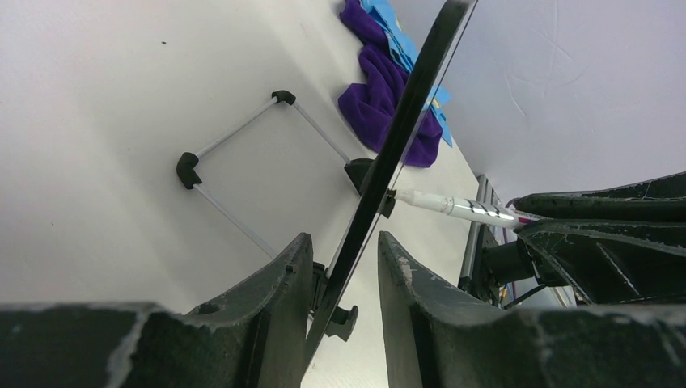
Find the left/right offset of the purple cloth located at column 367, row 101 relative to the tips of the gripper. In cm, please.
About 2.9 cm to the right, I think.
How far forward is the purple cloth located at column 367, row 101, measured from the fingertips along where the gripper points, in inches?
12.0 in in the pointing direction.
